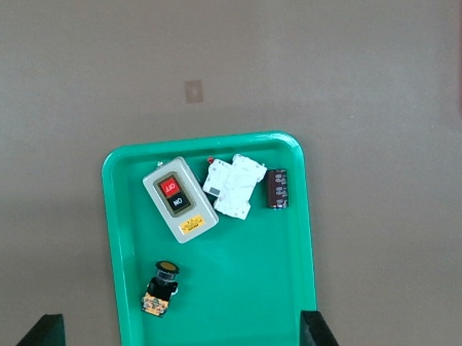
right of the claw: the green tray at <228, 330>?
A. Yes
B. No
A
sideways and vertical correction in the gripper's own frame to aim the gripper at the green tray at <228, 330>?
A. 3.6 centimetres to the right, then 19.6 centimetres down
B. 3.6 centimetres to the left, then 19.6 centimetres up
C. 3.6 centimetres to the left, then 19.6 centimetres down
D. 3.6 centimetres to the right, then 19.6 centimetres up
A
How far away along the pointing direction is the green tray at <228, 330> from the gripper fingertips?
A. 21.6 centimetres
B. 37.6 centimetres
B
